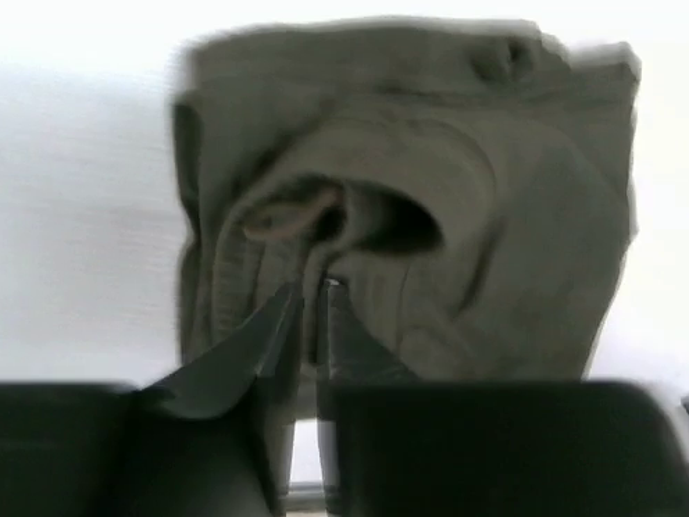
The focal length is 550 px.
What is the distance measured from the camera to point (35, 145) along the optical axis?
0.820ft

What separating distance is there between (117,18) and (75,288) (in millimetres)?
141

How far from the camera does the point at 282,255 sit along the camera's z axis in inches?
10.85

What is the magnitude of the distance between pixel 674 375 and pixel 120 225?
0.469 metres

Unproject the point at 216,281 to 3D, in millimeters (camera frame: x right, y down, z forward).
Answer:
(-67, 12, 284)

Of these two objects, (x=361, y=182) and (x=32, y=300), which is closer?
(x=361, y=182)

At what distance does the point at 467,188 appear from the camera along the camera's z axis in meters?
0.265

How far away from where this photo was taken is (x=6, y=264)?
0.272 m

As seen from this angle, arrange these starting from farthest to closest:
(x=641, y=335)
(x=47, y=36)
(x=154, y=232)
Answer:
(x=641, y=335), (x=154, y=232), (x=47, y=36)

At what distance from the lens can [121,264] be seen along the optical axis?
0.290 m

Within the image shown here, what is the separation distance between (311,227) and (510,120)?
0.382ft

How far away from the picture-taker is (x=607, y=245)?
0.314 m

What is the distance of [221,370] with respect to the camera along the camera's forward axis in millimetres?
87

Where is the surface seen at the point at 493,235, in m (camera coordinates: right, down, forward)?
(0.080, -0.013, 0.295)

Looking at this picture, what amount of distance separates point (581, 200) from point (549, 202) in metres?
0.020

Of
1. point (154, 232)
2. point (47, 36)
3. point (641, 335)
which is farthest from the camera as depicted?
point (641, 335)

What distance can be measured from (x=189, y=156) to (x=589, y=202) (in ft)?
0.705

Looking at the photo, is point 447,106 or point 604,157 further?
point 604,157

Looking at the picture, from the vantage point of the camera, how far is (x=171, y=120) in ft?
0.861

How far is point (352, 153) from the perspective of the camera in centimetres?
25.4

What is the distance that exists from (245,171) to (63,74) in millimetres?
93

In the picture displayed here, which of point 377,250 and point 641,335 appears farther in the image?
point 641,335

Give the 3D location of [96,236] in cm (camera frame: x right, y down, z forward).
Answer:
(-12.9, -1.1, 27.9)
